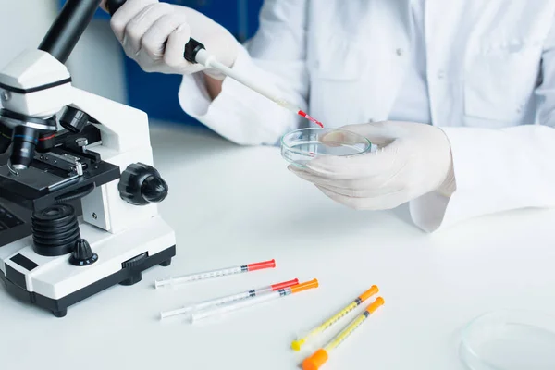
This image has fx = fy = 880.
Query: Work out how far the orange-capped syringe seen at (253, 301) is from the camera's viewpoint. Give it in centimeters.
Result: 78.1 cm
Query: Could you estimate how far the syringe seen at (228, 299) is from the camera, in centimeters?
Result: 78.4 cm
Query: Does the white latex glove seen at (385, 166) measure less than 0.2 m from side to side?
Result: Yes
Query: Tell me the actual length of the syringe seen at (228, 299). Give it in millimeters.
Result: 125 mm
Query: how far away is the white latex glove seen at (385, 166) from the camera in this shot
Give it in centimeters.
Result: 83.8 cm
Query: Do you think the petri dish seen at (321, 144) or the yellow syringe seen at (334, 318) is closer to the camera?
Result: The yellow syringe
